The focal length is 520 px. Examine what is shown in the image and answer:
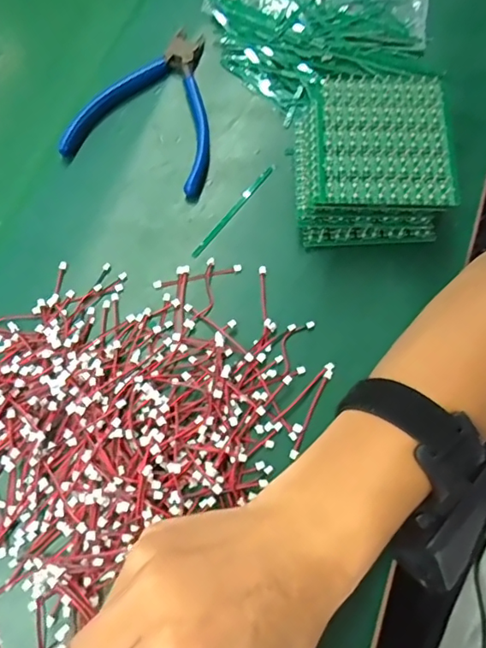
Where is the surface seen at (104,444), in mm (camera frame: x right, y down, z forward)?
(-78, 68, 293)

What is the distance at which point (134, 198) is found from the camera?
36.5 cm

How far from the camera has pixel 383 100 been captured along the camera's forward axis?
1.090 feet

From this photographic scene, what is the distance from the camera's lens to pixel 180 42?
0.403 meters

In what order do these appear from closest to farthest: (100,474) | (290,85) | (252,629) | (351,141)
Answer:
1. (252,629)
2. (100,474)
3. (351,141)
4. (290,85)

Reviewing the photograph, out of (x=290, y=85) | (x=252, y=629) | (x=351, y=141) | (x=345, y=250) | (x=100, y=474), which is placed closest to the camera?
(x=252, y=629)

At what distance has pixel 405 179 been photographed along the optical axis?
12.44 inches

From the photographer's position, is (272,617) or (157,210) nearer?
(272,617)

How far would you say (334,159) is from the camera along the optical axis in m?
0.316

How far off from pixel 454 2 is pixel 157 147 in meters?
0.280

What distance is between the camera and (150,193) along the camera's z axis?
1.203 ft

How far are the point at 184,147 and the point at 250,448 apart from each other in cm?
22.1

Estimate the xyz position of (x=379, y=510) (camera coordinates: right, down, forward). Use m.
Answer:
(0.059, 0.081, 0.226)

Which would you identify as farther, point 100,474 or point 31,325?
point 31,325

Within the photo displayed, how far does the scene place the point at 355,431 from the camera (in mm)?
248

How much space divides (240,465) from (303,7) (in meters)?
0.354

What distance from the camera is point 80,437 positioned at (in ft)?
0.966

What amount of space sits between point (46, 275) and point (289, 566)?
0.793 ft

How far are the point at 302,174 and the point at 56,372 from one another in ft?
0.655

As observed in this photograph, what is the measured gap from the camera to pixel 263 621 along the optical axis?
0.189 meters

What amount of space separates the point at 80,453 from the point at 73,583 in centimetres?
6.7

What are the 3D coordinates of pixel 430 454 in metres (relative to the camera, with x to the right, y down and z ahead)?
(0.084, 0.058, 0.232)

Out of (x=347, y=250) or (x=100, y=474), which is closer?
(x=100, y=474)
